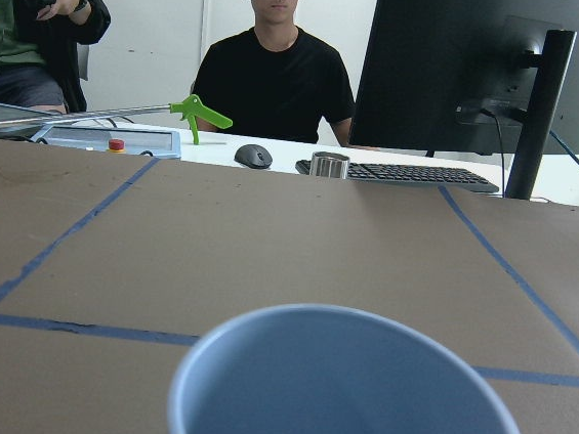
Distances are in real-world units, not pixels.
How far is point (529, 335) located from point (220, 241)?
0.260m

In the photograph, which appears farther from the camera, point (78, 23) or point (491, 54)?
point (78, 23)

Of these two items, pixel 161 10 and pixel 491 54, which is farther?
pixel 161 10

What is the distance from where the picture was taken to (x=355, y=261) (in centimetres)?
42.5

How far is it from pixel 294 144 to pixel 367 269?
0.943 m

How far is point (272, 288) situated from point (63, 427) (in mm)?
177

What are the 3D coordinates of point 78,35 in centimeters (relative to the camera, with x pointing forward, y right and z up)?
(165.3, -74.3, 64.1)

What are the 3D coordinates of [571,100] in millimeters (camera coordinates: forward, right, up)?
(816, 483, 199)

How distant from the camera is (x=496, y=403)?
111mm

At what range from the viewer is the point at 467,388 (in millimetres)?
120

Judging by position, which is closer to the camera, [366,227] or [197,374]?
[197,374]

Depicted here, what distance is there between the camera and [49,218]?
434 millimetres

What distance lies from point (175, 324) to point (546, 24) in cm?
73.5

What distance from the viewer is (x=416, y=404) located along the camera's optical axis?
13.3cm

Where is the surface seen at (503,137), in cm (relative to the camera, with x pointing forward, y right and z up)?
(79.7, 35.8, 13.3)

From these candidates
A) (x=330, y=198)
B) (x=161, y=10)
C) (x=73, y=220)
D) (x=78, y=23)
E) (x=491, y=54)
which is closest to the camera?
(x=73, y=220)

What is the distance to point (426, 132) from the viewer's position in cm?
75.1

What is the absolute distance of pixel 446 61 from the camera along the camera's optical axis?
2.322 feet

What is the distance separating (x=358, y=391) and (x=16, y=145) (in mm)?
645

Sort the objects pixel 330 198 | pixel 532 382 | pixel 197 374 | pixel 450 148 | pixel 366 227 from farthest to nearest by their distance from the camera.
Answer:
1. pixel 450 148
2. pixel 330 198
3. pixel 366 227
4. pixel 532 382
5. pixel 197 374

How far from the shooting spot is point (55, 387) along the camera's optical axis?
0.789 feet

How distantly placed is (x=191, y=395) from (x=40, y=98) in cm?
161.4

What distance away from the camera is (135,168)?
1.991ft
